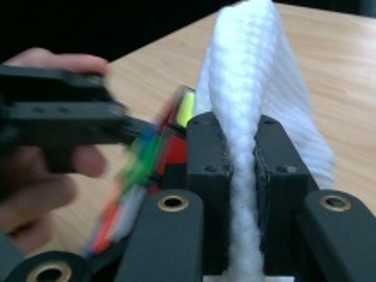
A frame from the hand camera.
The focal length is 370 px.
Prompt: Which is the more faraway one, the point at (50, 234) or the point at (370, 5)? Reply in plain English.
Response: Of the point at (50, 234) and the point at (370, 5), the one with the larger depth is the point at (370, 5).

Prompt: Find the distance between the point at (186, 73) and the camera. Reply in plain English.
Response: The picture puts the point at (186, 73) at a depth of 46.9 centimeters.

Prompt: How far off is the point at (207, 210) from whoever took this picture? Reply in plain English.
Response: Measured from the camera, the point at (207, 210) is 7.8 centimeters away.

